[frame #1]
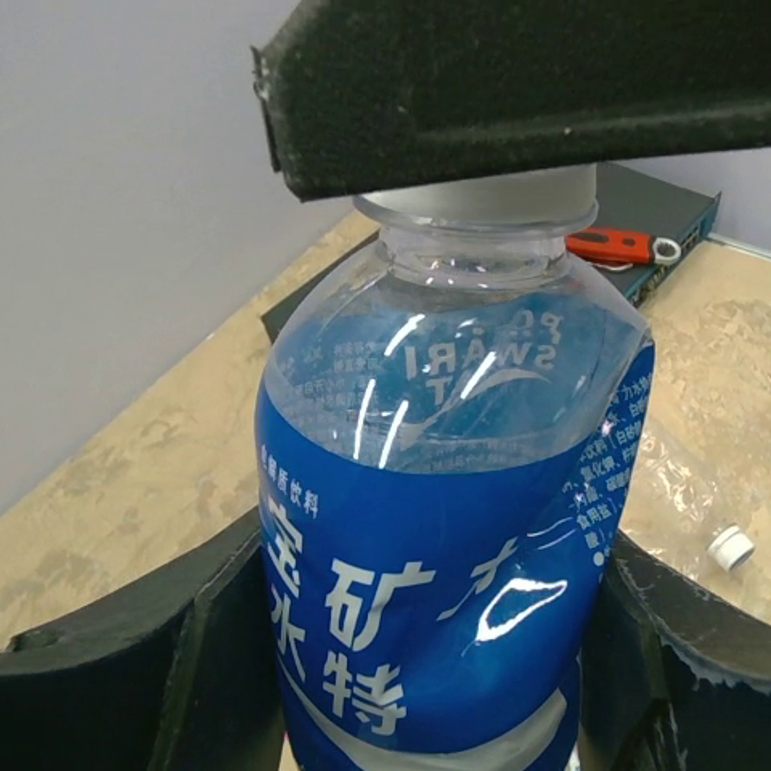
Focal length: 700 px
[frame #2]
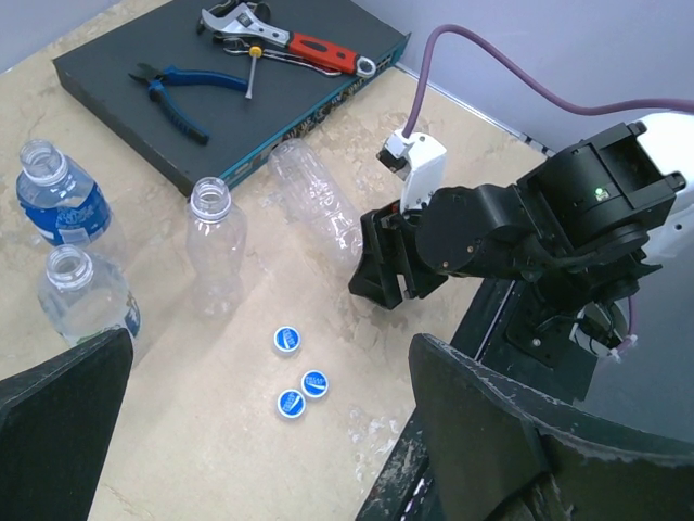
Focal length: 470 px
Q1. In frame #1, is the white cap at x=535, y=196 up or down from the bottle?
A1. up

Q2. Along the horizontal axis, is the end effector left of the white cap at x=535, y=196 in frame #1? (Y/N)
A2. Y

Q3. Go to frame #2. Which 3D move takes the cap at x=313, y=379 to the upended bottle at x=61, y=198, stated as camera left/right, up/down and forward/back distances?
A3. 0.212 meters left, 0.178 meters up, 0.120 meters back

